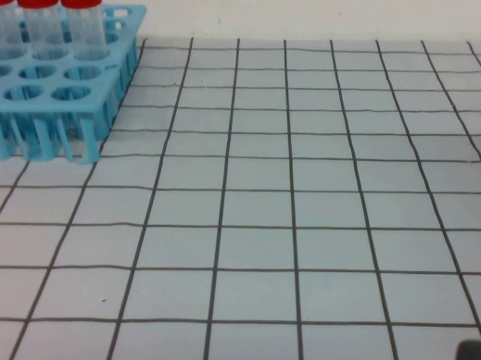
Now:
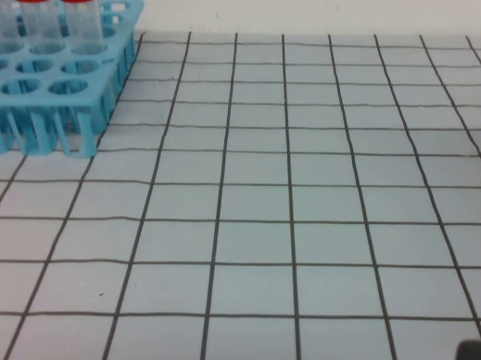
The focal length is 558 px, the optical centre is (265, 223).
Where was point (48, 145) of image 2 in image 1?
[51, 151]
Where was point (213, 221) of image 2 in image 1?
[215, 227]
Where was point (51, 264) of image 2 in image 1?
[54, 270]
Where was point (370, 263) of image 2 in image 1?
[372, 269]
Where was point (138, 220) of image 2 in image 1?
[141, 226]
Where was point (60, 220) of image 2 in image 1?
[63, 226]
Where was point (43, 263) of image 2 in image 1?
[45, 269]
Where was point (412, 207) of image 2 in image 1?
[415, 213]
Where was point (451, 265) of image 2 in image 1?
[454, 271]
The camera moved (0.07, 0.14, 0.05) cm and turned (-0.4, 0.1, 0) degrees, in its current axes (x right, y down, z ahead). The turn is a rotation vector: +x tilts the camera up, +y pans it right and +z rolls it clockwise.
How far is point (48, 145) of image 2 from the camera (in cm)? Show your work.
In image 1: (51, 151)
Lens distortion: small
Without the rotation = (51, 151) rotated by (0.4, -0.1, 0) degrees = (50, 147)
Parallax in x = 50 - 48 = 2 px, too small to triangulate
Depth ~ 41.9 cm
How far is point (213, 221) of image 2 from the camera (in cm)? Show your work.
In image 1: (215, 227)
Lens distortion: small
Without the rotation = (215, 227) rotated by (0.4, -0.1, 0) degrees = (214, 223)
Parallax in y = 223 - 221 = 2 px, too small to triangulate
Depth ~ 38.2 cm
